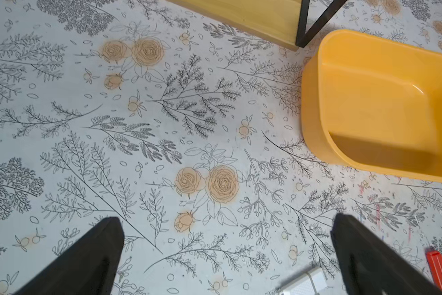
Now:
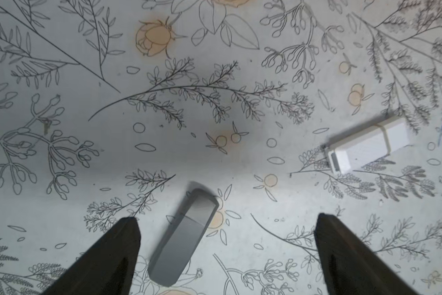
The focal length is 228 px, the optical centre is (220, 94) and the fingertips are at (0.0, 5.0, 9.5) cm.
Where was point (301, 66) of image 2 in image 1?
[260, 235]
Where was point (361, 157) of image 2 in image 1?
out of view
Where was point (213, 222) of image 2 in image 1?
out of view
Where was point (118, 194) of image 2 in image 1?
out of view
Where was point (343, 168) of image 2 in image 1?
out of view
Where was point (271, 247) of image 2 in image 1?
out of view
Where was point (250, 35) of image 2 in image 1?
[232, 218]
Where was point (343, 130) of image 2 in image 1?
[288, 276]
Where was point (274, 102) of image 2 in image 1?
[246, 258]
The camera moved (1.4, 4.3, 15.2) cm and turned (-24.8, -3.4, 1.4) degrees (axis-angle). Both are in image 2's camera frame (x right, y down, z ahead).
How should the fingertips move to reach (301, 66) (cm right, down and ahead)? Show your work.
In image 1: (260, 235)
Lens distortion: small, but non-square pixels can throw off triangulation
Depth by eye ≈ 13.9 cm
Right of the camera = (x - centre x) × depth / focal length = (301 - 220) × 13.9 / 228 = 4.9 cm
Down from the camera = (y - centre y) × depth / focal length = (66 - 94) × 13.9 / 228 = -1.7 cm
From the fingertips = (right, down, depth) - fingertips = (4.9, -1.7, 13.9) - (0.0, 5.0, 9.5) = (4.9, -6.7, 4.4) cm
Between the fingers? no
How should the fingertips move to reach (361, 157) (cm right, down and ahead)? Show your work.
In image 1: out of view, so can't triangulate
Depth by eye ≈ 14.1 cm
Right of the camera ≈ 8.7 cm
Down from the camera ≈ 3.7 cm
From the fingertips = (right, down, depth) - fingertips = (8.7, 3.7, 14.1) - (0.0, 5.0, 9.5) = (8.7, -1.3, 4.6) cm
Between the fingers? no
